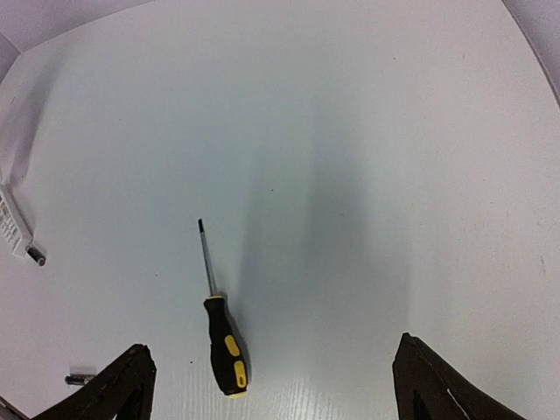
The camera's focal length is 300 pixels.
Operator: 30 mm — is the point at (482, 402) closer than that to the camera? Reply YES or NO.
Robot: NO
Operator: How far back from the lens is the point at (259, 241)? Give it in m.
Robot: The point at (259, 241) sits about 0.261 m away.
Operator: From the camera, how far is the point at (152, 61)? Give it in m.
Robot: It's 0.373 m away.
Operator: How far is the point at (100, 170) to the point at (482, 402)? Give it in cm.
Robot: Somewhere around 38.7 cm.
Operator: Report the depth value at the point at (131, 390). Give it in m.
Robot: It's 0.074 m away.
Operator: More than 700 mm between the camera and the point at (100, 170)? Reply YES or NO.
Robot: NO
